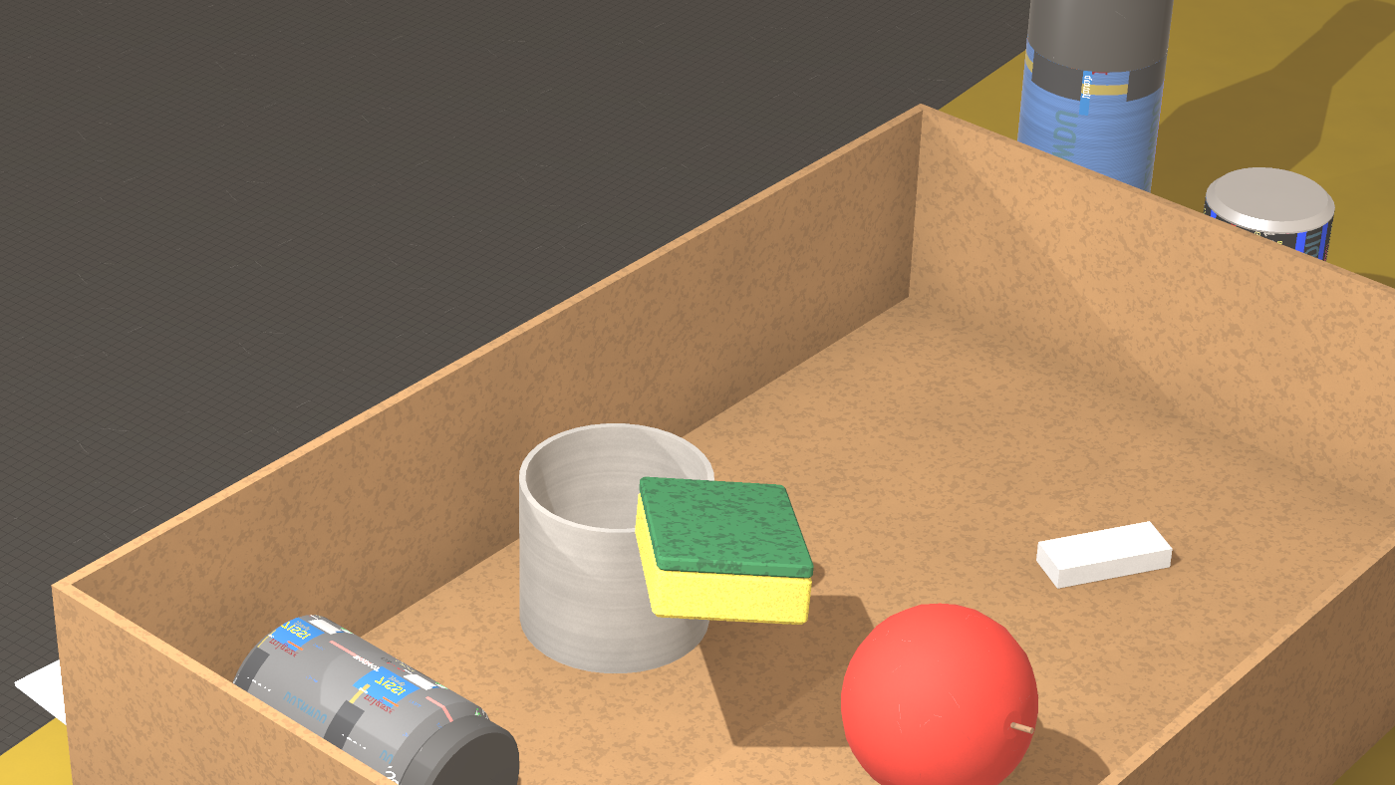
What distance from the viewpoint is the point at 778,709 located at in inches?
54.51

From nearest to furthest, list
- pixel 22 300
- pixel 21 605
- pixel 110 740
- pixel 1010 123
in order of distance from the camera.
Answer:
pixel 110 740 → pixel 1010 123 → pixel 21 605 → pixel 22 300

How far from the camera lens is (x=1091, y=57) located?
1612 millimetres

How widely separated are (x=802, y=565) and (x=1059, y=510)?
29.4 cm

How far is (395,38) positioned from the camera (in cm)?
359.1

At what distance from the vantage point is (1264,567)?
58.65 inches

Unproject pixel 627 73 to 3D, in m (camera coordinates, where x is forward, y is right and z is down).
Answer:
(3.530, -0.082, -0.371)

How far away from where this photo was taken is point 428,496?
1.423m

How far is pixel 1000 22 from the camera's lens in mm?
3674

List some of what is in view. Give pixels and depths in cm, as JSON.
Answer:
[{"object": "sponge", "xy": [722, 551], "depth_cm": 127.4}]

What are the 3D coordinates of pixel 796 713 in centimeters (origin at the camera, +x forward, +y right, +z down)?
(138.2, 4.5, 14.6)

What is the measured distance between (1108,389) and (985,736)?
0.421 meters

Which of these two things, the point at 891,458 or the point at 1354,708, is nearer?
the point at 1354,708

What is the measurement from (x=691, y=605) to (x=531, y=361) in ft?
0.724

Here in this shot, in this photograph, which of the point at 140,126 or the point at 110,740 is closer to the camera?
the point at 110,740

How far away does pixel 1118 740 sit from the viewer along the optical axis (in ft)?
4.503

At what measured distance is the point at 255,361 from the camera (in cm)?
297.6

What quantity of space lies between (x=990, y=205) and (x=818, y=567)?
0.261 metres
